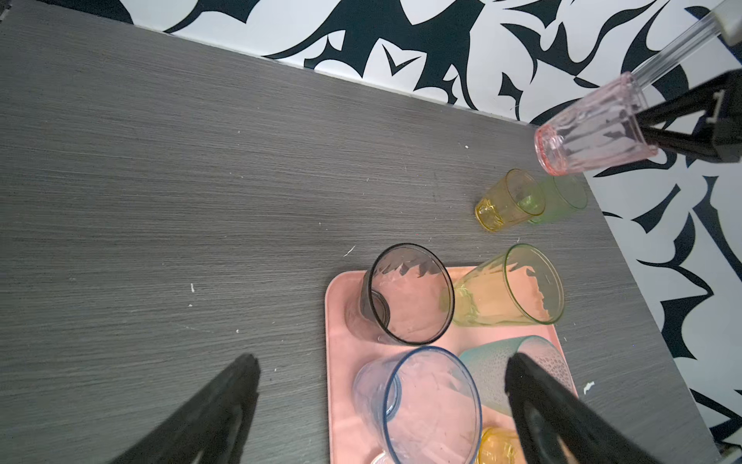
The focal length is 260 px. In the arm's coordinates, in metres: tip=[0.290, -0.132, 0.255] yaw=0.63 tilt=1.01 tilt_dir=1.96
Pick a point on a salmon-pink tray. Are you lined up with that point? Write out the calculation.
Salmon-pink tray: at (354, 447)
Where the gripper would land if lowered straight down: (303, 373)
Offset right in the image ≈ 0.062 m
Offset up in the image ≈ -0.066 m
Image right, in the arm's axes = (cos(yaw), sin(yaw)) = (cos(0.63), sin(0.63)) = (0.808, 0.589)
Image up, in the arm's axes = (-sin(yaw), cos(yaw)) = (-0.589, 0.808)
Move = offset right × image right + offset up × image up = 0.062 × (0.808, 0.589) + (-0.066) × (-0.589, 0.808) = (0.089, -0.017) m
Goal = tip + move = (0.290, -0.132) + (0.089, -0.017) = (0.379, -0.149) m
Length of the move = √(0.089² + (-0.017)²) = 0.091 m
Lined up (within 0.02 m)? 0.091 ≥ 0.02, so no
